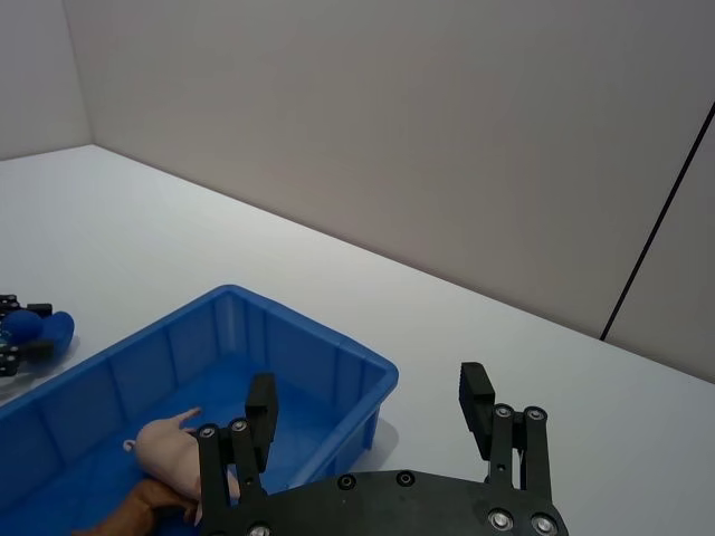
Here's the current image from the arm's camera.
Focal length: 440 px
Which is nearest the camera out of the spot at (439, 60) and the spot at (422, 431)? Answer in a sentence.
Answer:
The spot at (422, 431) is closest.
does the spot at (293, 123) exceed 100 centimetres in distance from the camera
Answer:
no
How much more depth does the spot at (95, 183) have than the spot at (316, 56) (cm)? Answer in a sentence.
Answer:
The spot at (95, 183) sits 18 centimetres further back.
the spot at (559, 112) vs the spot at (45, 453), which is further away
Answer in a sentence.
Answer:
The spot at (559, 112) is the more distant one.
Give an estimate of the distance between the spot at (293, 123) and the spot at (422, 431). Measure in cm. Tell me briefly.
Answer:
approx 43 centimetres
how far is the spot at (559, 112) from the spot at (95, 183) in real life
Measure in cm. Tell me briefly.
Answer:
Close to 69 centimetres.
distance from the spot at (316, 56) to the spot at (439, 60) (cm)? Answer in a sentence.
Answer:
It comes to 16 centimetres.
